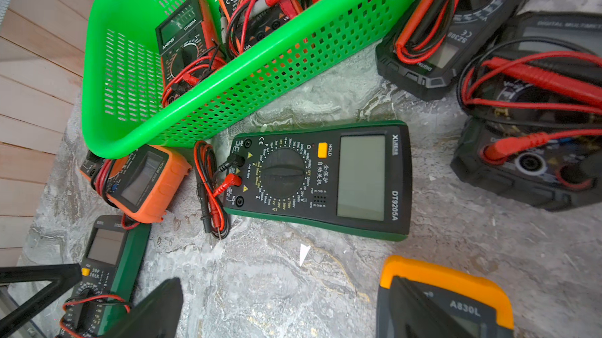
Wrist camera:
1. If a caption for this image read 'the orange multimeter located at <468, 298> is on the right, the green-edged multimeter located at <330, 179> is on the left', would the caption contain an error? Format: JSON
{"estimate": "no"}
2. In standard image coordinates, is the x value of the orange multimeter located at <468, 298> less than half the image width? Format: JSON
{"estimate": "no"}
